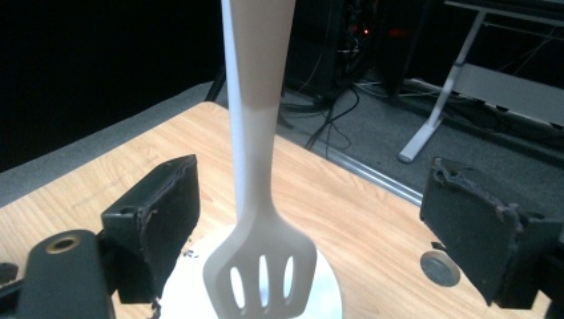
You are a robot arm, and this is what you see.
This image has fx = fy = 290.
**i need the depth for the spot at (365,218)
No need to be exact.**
0.44 m

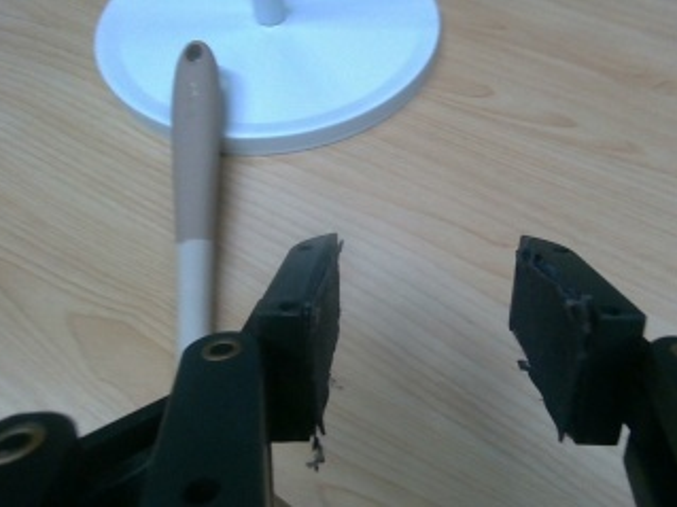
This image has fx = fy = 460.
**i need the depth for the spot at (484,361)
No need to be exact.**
0.19 m

